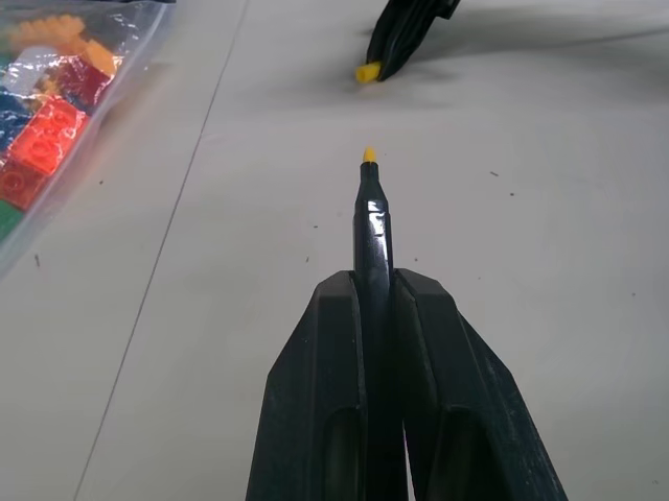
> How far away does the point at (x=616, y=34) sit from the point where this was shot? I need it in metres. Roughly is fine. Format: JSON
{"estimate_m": 0.31}
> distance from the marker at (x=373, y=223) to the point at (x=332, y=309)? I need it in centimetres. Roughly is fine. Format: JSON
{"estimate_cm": 3}
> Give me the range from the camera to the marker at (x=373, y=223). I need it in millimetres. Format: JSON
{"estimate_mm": 99}
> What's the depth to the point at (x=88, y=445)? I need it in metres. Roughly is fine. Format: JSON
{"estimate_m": 0.20}
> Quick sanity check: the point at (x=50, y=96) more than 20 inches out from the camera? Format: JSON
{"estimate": false}
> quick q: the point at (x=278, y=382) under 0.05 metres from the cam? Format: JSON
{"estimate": false}
